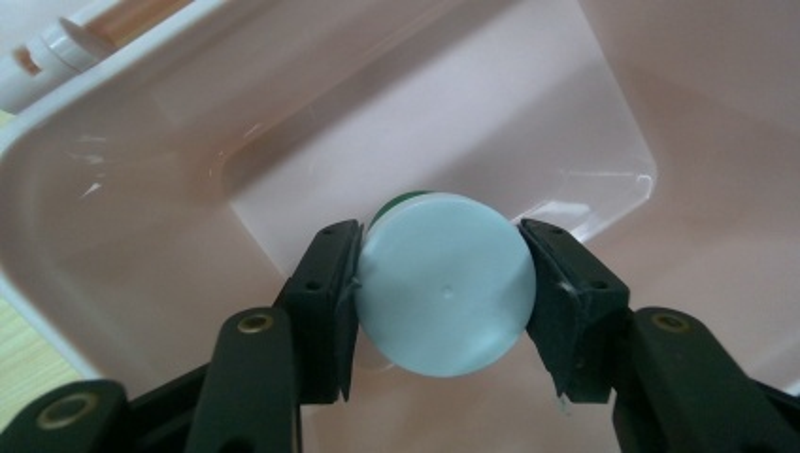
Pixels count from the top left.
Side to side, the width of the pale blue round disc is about 3.8 cm.
